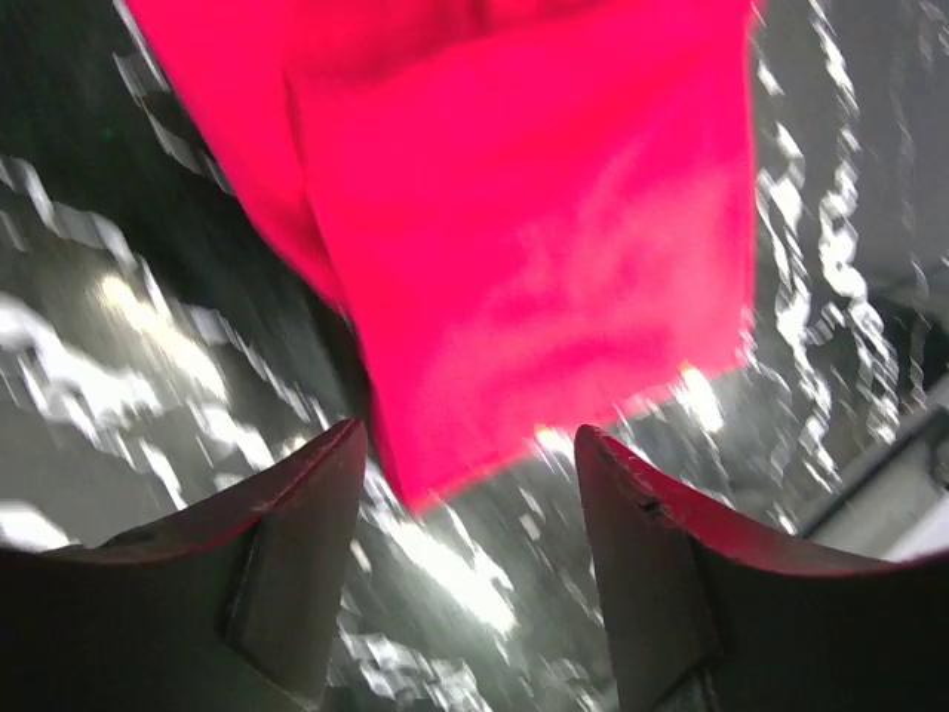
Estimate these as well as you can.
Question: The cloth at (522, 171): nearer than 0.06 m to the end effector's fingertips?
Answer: No.

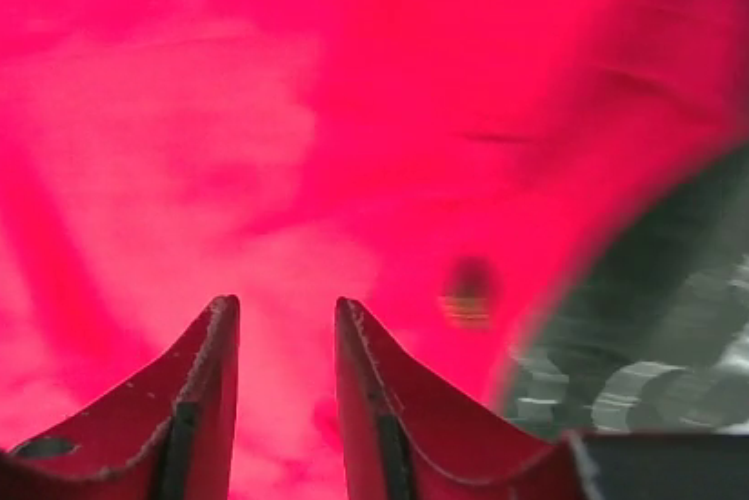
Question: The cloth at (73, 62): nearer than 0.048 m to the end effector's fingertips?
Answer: No.

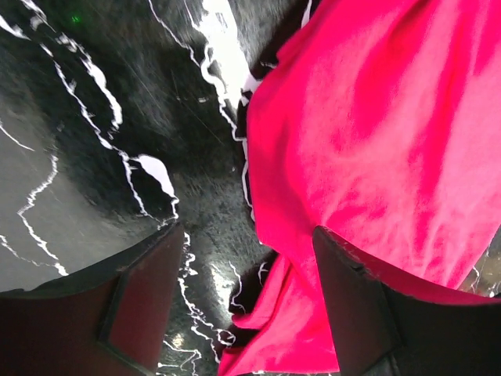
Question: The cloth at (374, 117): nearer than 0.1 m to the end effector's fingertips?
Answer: Yes.

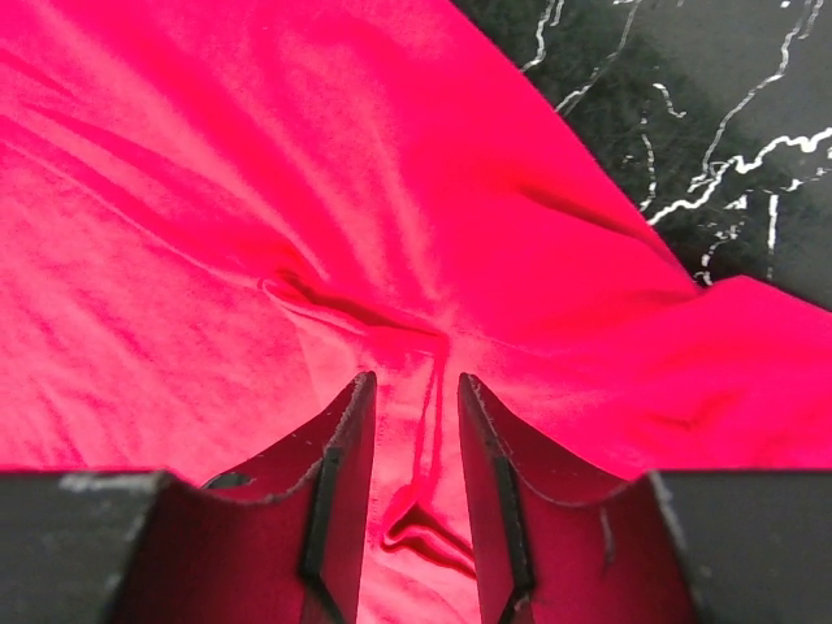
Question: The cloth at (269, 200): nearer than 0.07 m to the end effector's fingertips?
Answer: No.

